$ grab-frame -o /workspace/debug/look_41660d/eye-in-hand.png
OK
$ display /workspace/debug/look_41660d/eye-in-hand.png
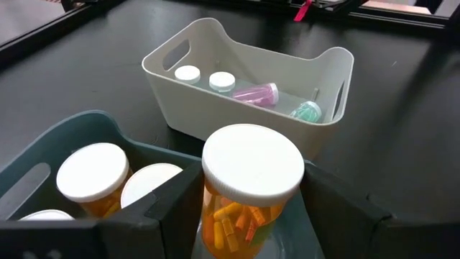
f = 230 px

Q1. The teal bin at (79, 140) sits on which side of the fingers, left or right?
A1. Left.

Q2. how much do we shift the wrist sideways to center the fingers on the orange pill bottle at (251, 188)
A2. 0.3cm left.

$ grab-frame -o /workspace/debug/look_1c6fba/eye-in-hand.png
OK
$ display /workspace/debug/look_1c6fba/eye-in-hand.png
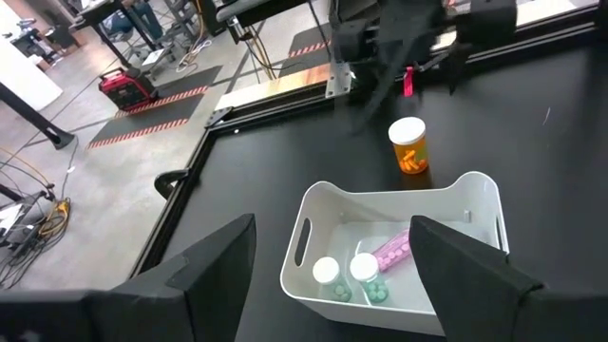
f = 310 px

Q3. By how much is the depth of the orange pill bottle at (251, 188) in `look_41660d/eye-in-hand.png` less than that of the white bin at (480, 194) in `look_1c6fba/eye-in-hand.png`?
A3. 21.4cm.

